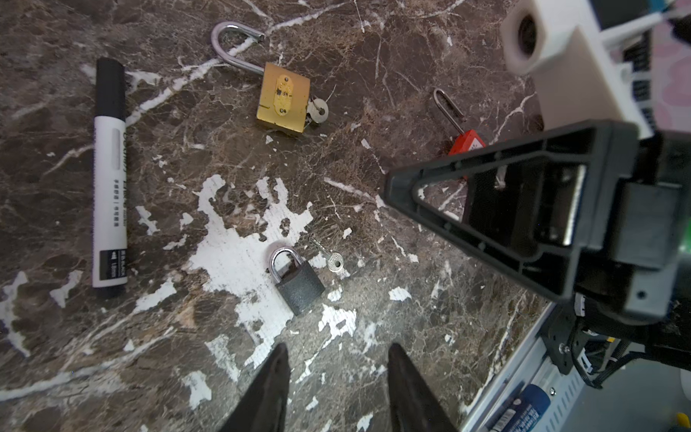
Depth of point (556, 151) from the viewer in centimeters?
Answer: 10.2
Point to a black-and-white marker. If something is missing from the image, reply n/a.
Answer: (108, 173)
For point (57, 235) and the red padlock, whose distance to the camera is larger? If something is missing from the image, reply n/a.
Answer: red padlock
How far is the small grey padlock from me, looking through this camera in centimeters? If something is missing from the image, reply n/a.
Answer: 20.6
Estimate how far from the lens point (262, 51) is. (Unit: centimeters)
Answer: 21.8
